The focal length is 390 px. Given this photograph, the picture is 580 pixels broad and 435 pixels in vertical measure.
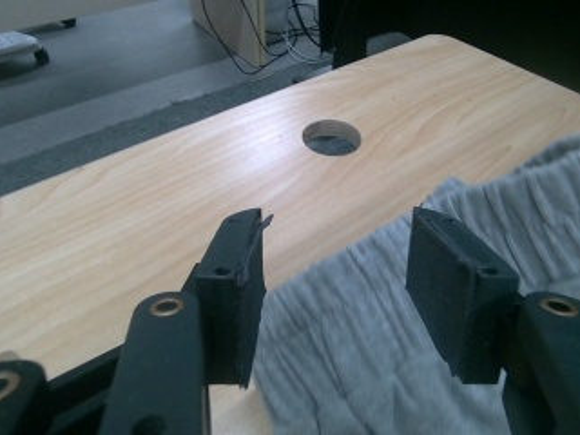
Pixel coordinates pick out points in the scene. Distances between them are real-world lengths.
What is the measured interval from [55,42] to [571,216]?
2.06 metres

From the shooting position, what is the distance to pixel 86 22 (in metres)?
1.83

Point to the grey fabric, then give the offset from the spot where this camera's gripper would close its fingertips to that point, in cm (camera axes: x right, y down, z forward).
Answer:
(347, 334), offset (1.4, 4.5, 6.1)

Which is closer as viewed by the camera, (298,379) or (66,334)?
(298,379)

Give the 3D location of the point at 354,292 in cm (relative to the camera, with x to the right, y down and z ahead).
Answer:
(3.0, 3.5, 18.3)

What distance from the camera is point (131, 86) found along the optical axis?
4.865ft

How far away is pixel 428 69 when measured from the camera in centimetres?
40.9

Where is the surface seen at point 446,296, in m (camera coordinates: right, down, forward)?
(0.033, 0.017, 0.082)

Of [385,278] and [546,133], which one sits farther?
[546,133]

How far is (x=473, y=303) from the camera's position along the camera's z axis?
0.07 metres

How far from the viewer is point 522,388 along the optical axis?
6.4 cm

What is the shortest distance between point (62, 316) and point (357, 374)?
16.2 cm

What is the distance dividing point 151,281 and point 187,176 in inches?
3.60

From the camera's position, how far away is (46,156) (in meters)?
1.21

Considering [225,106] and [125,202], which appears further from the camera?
[225,106]

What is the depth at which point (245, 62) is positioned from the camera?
1.62 meters

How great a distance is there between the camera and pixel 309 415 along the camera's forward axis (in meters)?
0.17

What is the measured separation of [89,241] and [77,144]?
1.17 m
